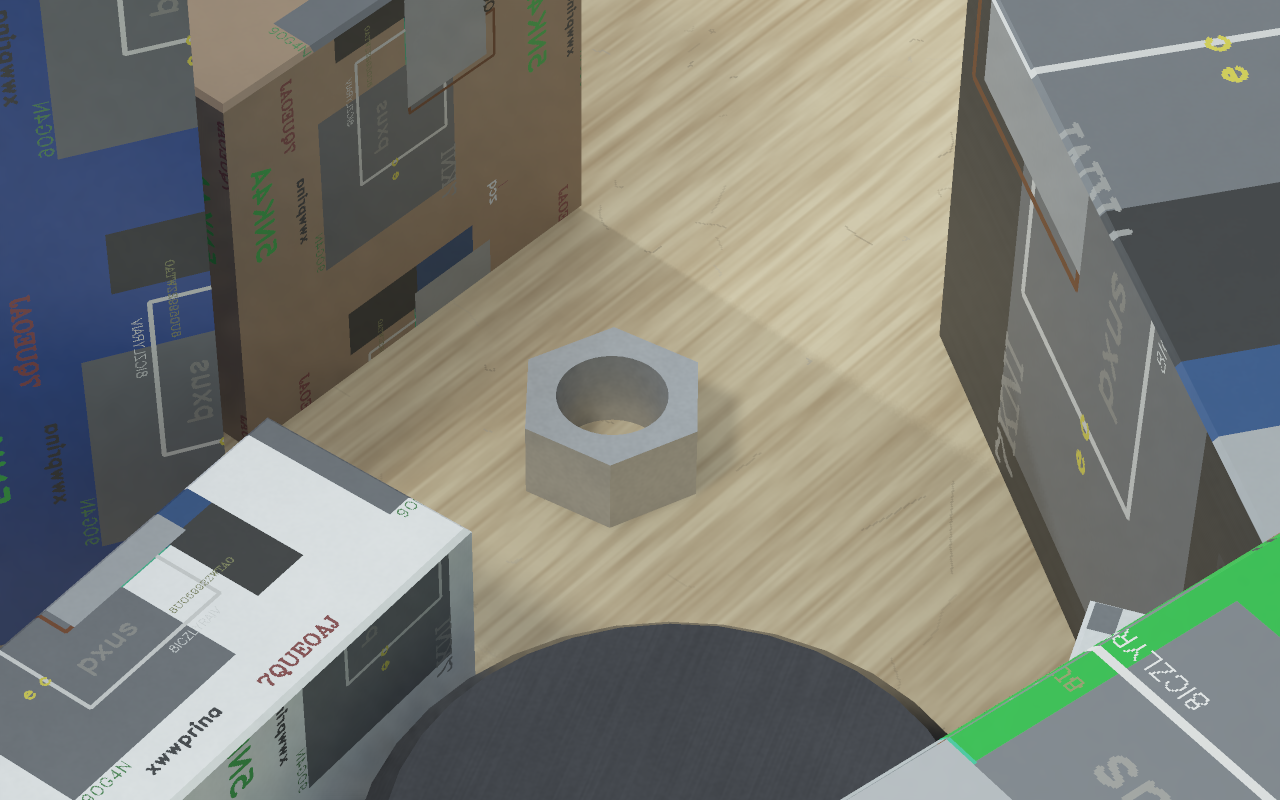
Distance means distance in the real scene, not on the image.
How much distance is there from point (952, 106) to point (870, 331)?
0.186 ft

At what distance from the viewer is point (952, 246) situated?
2.107ft

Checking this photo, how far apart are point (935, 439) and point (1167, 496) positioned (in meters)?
0.089

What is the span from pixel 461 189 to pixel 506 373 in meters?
0.029

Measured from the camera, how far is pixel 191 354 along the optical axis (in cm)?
58.5

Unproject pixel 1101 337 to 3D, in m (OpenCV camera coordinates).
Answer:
(0.063, -0.009, 0.575)

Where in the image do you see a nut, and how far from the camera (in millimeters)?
(611, 392), 642 millimeters

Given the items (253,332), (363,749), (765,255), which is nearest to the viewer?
(363,749)

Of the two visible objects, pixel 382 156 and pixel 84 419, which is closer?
pixel 84 419

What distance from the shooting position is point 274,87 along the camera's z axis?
59.8 cm

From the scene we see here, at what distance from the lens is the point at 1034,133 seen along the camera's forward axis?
59.0 cm

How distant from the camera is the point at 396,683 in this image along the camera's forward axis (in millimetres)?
570

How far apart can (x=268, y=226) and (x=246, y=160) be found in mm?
15

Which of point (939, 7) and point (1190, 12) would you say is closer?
point (1190, 12)

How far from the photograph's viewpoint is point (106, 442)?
590 millimetres

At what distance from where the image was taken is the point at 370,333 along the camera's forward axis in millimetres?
650

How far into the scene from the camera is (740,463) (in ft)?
2.097

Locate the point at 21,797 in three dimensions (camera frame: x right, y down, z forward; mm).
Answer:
(-79, 50, 534)
